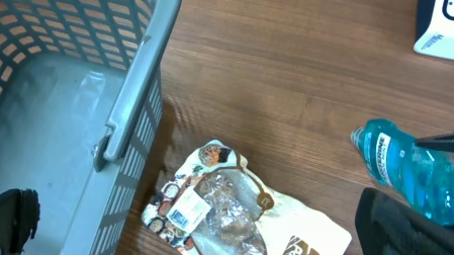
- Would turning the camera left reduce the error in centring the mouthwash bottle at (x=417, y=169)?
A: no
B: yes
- A
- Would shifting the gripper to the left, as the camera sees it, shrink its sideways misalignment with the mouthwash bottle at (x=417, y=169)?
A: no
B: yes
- A
